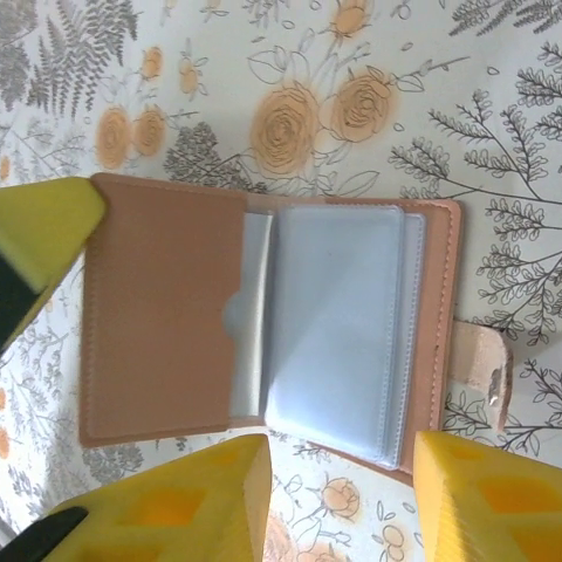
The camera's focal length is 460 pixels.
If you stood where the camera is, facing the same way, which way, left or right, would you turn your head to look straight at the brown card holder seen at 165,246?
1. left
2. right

1.

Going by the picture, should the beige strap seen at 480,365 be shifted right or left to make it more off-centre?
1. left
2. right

2.

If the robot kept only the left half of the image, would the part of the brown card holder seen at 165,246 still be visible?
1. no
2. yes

2.

